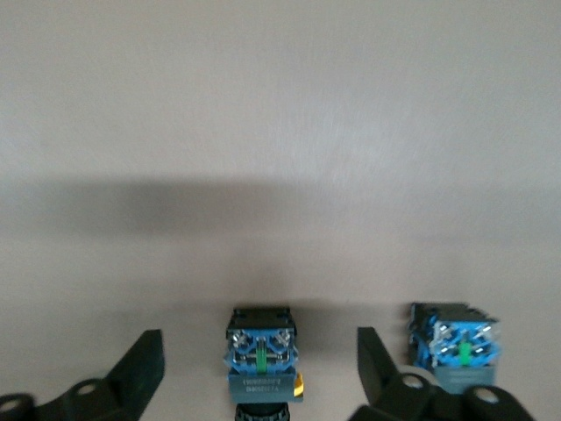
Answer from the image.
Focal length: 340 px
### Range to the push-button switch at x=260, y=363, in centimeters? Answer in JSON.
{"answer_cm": 15.9}

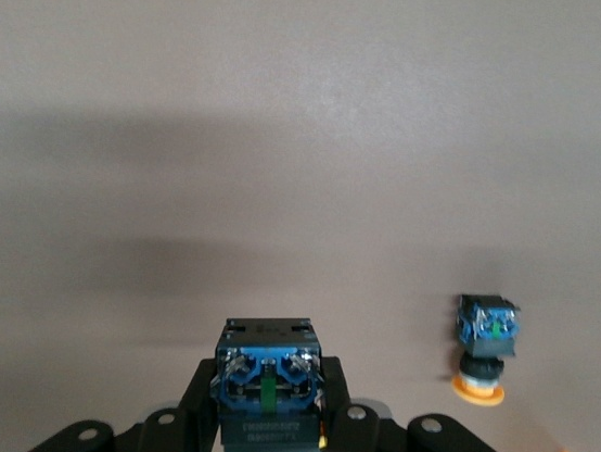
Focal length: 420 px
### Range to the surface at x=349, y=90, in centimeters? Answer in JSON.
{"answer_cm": 27.9}

